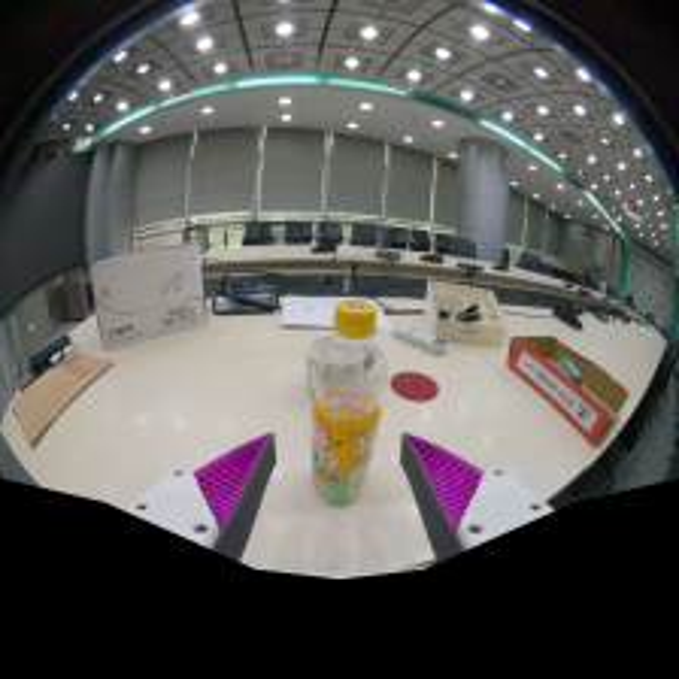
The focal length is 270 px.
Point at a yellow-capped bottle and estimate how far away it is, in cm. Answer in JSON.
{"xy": [350, 377], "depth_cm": 18.5}
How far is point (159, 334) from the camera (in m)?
0.576
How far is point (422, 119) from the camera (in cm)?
298.0
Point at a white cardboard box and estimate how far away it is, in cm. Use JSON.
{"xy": [150, 292], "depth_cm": 51.9}
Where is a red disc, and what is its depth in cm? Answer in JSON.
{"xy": [407, 386], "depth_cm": 46.5}
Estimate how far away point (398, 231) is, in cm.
531.4
